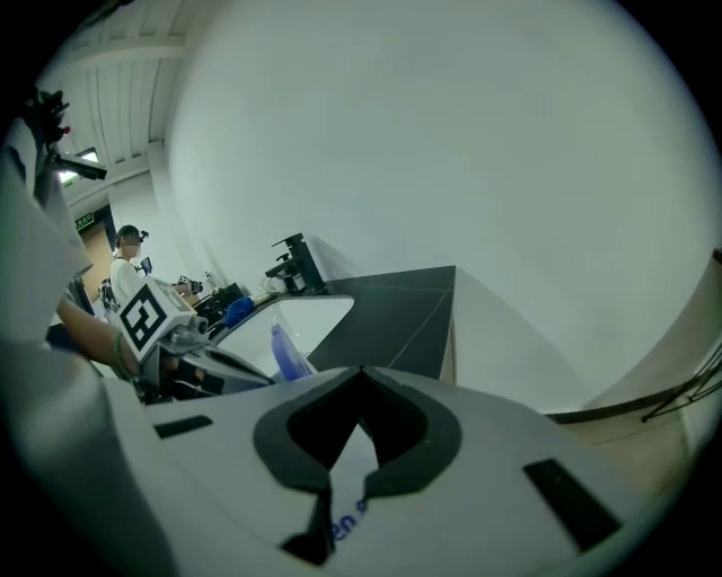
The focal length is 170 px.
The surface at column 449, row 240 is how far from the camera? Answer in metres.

~0.32 metres

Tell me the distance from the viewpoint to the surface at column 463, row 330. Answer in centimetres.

~40 centimetres

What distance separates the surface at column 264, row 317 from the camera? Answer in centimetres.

~59 centimetres

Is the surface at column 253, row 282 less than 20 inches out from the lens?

No

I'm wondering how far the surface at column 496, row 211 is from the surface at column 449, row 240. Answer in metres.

~0.11 metres

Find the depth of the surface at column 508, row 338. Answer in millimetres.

~348 millimetres

